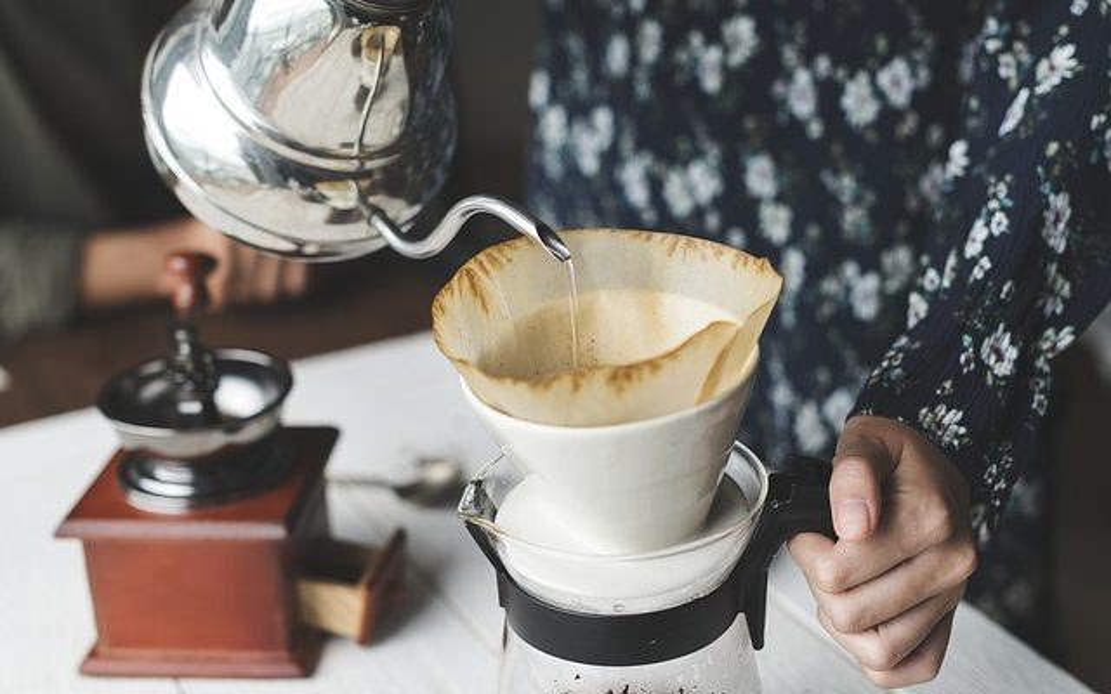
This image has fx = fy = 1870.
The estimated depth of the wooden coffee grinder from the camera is 83.5 centimetres.
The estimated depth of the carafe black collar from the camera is 67.0 centimetres.
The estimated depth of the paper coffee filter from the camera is 69.6 centimetres.
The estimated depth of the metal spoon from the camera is 98.4 centimetres.
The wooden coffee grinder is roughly 15.5 centimetres across.
